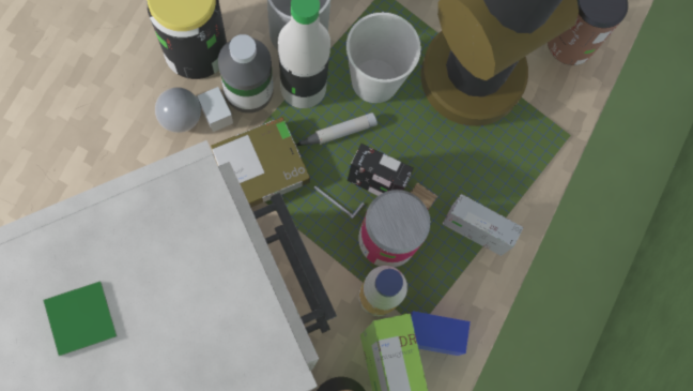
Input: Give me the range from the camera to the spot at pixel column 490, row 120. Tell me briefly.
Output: Approximately 1.068 meters.
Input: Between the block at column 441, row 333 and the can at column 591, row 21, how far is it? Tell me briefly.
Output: Just about 0.415 meters.
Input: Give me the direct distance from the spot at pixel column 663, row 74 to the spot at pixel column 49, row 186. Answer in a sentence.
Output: The distance is about 1.363 meters.
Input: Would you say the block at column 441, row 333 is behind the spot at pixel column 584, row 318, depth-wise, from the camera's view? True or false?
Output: false
